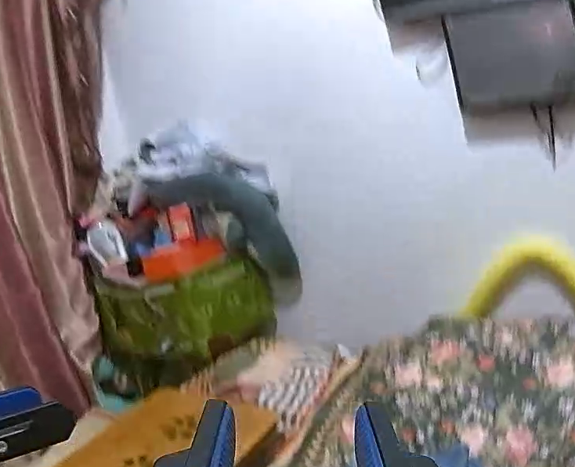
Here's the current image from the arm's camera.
Seen from the camera, of the point at (204, 291) and the point at (319, 367) the further one is the point at (204, 291).
The real-world distance between the point at (334, 192) and the point at (204, 291) is approximately 1.8 feet.
From the lens, the point at (125, 84) is about 6.8 feet away.
Along the camera's viewing axis, the point at (247, 107) is 5.8 feet out.
From the viewpoint of this photo, the point at (233, 4) is 5.5 feet away.
Measured from the camera, the point at (334, 192) is 5.5 feet away.
The distance from the point at (247, 107) to the point at (319, 367) is 3.5 feet.
